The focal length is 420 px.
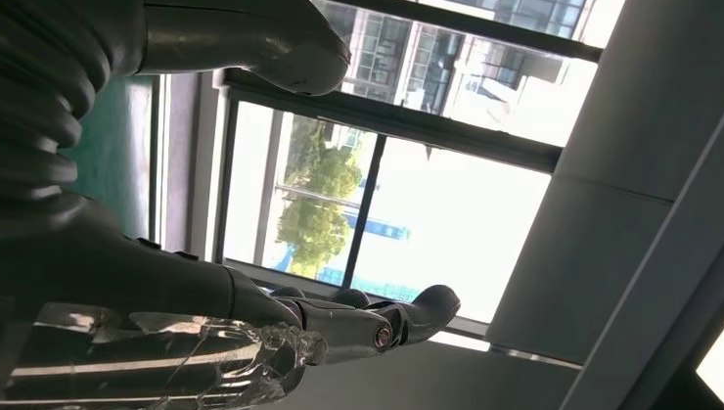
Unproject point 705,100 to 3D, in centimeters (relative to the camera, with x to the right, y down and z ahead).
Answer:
(204.1, -62.3, 253.4)

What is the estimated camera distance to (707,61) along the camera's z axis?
8.071 ft

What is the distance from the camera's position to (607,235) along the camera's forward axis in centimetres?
289.5

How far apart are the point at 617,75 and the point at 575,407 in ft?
8.21

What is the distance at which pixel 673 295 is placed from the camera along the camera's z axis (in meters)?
2.95

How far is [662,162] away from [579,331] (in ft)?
4.38

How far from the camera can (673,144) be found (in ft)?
8.66

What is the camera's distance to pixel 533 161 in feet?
9.34

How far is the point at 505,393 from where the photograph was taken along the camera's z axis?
132.12 inches

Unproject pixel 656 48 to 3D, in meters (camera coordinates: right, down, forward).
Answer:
(1.703, -0.906, 2.460)

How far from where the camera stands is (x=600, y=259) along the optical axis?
9.716ft

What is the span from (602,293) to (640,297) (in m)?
0.24

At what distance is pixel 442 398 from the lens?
3.35 metres

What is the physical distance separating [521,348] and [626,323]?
0.75 m

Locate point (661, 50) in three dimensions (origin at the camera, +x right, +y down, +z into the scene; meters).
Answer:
(1.733, -0.895, 2.462)

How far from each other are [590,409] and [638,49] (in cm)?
266.1

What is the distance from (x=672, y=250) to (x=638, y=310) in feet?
1.62

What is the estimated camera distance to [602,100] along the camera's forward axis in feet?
8.49
